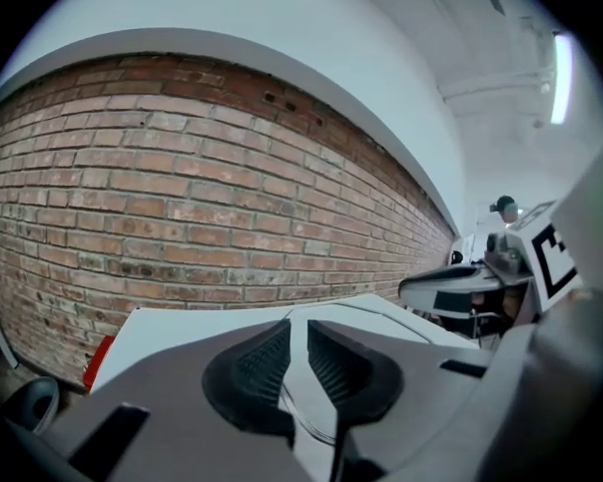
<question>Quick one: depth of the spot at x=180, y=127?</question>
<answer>28.5 centimetres</answer>
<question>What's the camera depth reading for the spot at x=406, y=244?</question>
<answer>94.7 centimetres</answer>
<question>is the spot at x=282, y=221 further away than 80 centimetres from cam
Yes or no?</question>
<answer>no</answer>
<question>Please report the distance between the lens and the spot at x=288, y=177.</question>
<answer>46.0 centimetres</answer>
